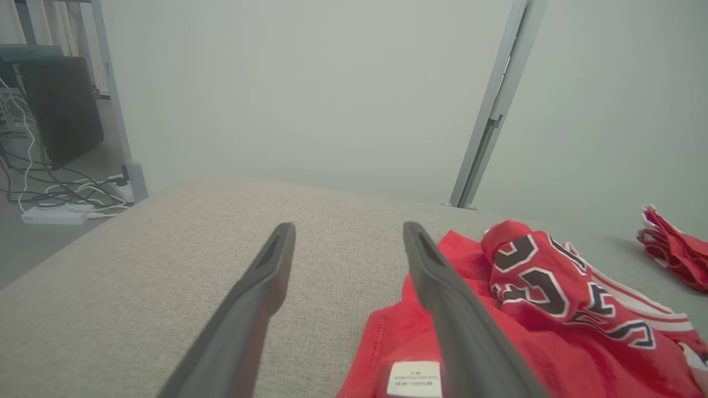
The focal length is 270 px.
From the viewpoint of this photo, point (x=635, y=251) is 0.416 m away.
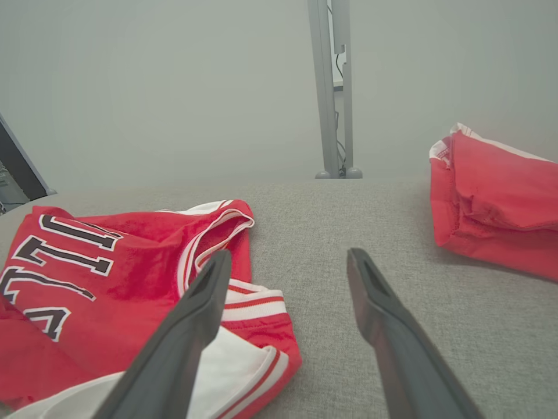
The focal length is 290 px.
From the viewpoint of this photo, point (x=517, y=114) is 0.558 m away.
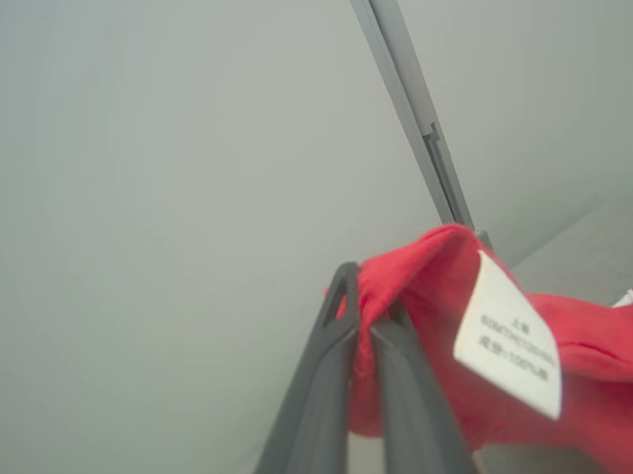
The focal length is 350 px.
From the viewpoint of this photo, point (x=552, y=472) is 0.229 m away.
